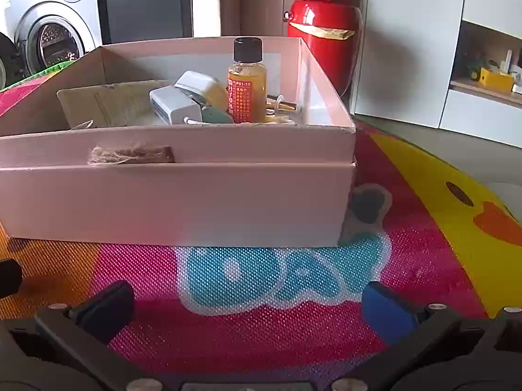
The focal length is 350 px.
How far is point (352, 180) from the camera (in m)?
0.151
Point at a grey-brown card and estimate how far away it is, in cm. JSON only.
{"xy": [105, 105], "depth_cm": 23.3}
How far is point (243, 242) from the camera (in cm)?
17.6
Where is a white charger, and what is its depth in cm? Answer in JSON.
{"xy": [175, 104], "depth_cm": 22.5}
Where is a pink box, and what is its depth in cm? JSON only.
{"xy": [168, 196], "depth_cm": 15.8}
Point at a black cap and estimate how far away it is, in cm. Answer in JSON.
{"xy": [247, 50], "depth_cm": 22.7}
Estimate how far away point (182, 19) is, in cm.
107.0
